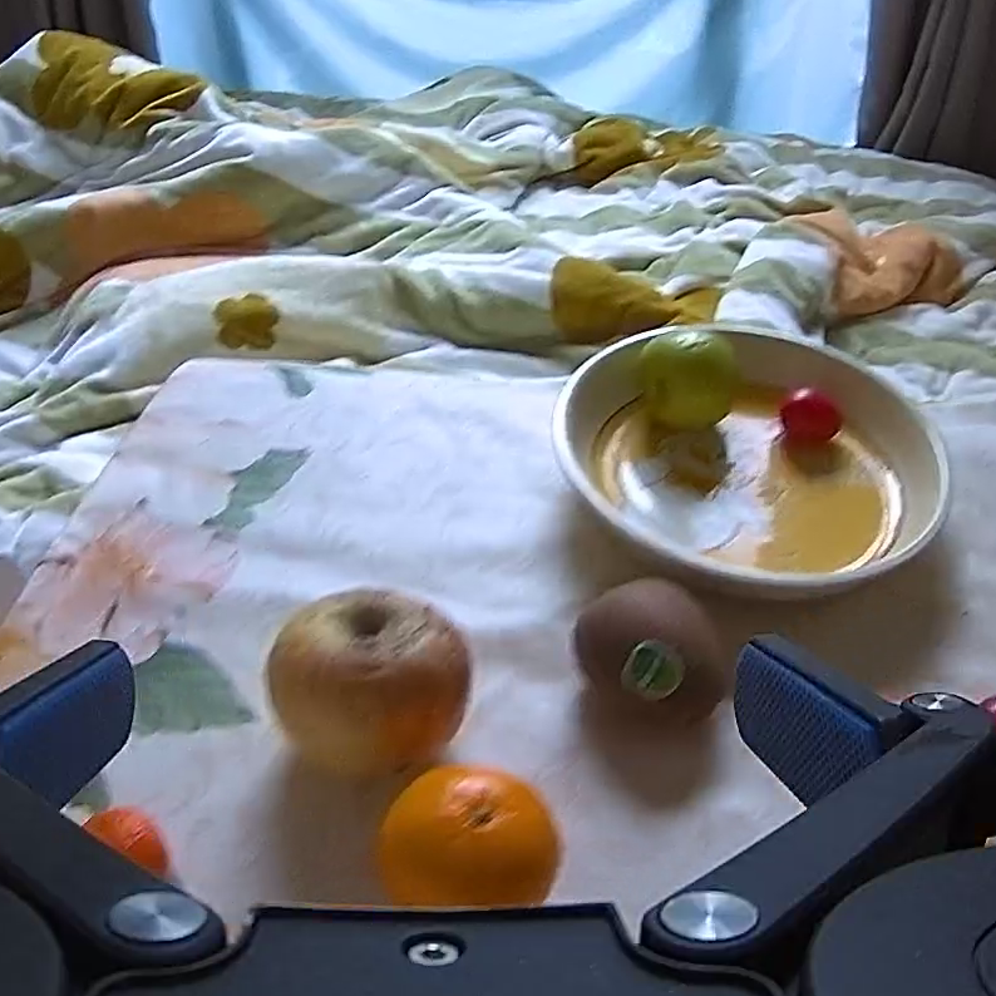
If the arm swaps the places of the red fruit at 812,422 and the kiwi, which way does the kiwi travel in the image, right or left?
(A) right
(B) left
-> A
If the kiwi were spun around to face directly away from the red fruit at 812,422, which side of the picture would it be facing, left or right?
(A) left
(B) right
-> A
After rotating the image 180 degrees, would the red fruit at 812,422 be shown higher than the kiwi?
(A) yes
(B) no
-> B
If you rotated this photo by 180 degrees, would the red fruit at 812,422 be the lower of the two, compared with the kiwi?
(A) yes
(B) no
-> A
